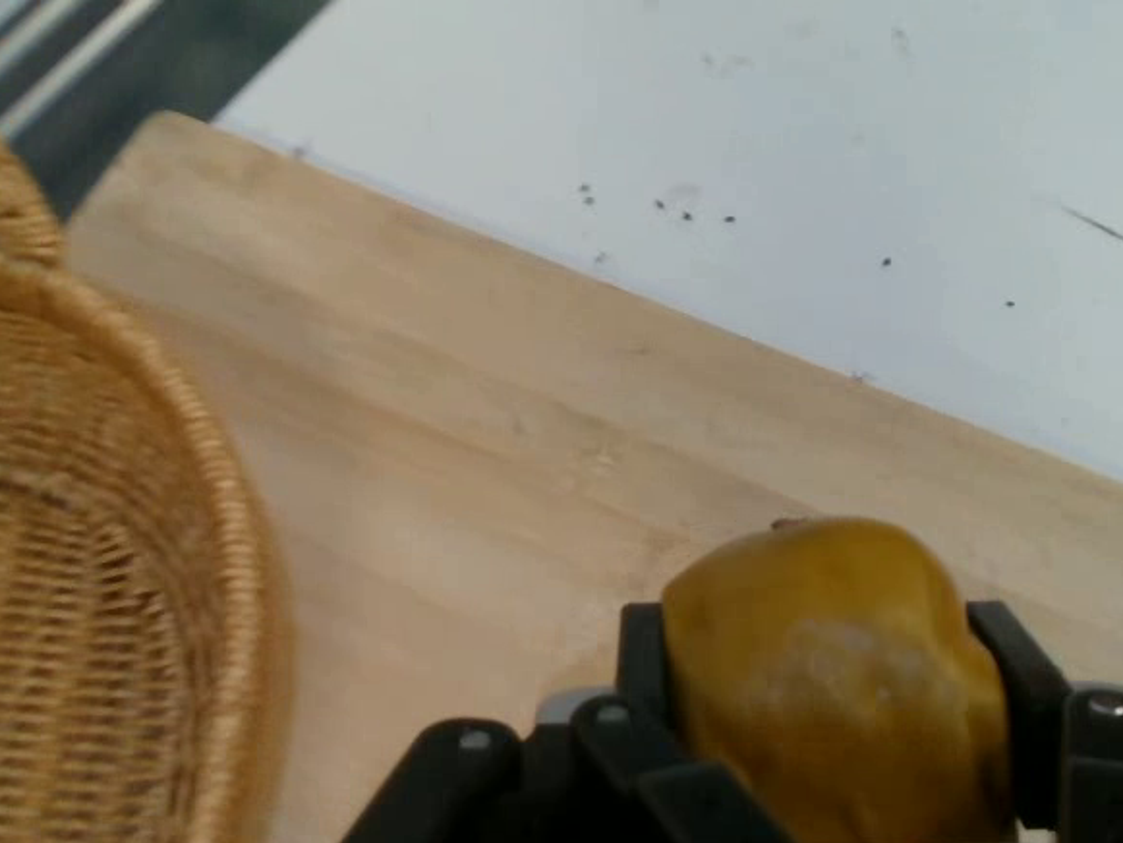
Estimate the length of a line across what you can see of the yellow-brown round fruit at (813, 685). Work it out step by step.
Real size ≈ 4.1 cm
Opposite edges: (676, 693), (1000, 675)
Apparent size = √((1000 - 676)² + (693 - 675)²) = 324 px
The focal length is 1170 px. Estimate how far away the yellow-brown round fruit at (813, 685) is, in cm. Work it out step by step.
Distance = focal length · real size / apparent size = 1170 · 4.1 / 324 = 14.8 cm
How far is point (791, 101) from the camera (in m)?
0.436
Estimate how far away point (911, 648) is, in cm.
14.6
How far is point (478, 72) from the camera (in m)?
0.452
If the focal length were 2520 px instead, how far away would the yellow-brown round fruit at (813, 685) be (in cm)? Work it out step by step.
Distance = focal length · real size / apparent size = 2520 · 4.1 / 324 = 31.9 cm
